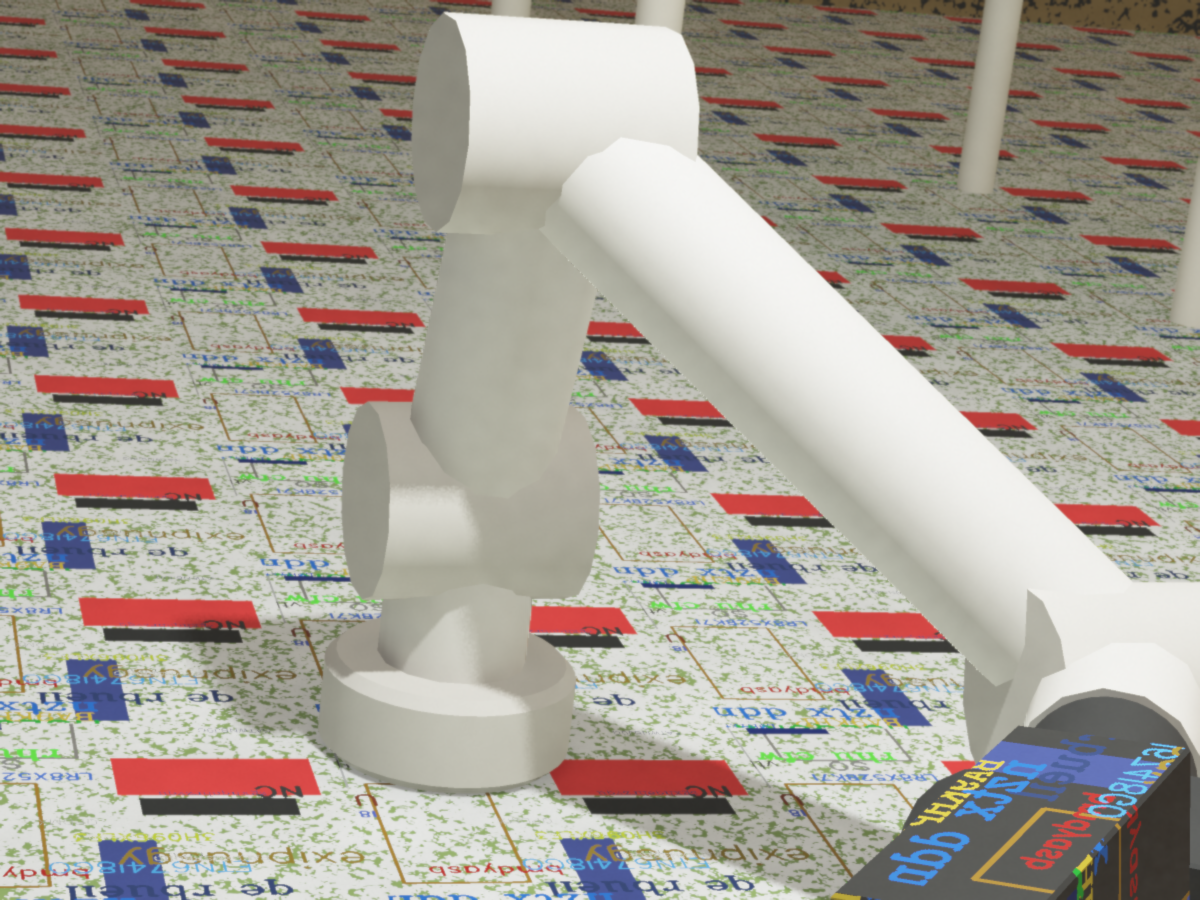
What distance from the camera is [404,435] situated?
945mm

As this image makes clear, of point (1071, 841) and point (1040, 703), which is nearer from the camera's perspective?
point (1071, 841)

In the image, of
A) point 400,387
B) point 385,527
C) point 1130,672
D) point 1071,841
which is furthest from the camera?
point 400,387

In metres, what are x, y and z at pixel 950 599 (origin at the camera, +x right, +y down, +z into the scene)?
(0.106, 0.045, 0.841)

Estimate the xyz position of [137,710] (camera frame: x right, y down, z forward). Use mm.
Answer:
(-167, 94, 1004)

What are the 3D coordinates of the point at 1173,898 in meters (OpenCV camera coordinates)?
(0.117, 0.092, 0.566)

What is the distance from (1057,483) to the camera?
55.54 inches

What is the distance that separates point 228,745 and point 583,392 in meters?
0.521

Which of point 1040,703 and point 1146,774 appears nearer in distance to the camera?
point 1146,774

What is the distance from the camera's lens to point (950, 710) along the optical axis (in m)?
1.095

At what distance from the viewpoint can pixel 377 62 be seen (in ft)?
7.821

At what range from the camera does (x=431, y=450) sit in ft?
3.093

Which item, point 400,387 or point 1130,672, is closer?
point 1130,672

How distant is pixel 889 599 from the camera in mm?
1213

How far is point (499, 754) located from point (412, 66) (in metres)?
1.492

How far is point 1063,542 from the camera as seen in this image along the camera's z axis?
84.0 centimetres

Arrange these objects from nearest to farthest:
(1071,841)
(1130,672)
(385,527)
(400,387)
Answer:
1. (1071,841)
2. (1130,672)
3. (385,527)
4. (400,387)

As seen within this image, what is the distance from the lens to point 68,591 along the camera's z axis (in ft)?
3.640

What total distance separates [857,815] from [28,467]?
453 mm

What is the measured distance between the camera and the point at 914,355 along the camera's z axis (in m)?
1.628

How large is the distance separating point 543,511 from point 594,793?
0.106 metres

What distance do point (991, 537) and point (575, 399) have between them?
2.091 ft

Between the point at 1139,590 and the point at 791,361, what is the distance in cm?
12.6
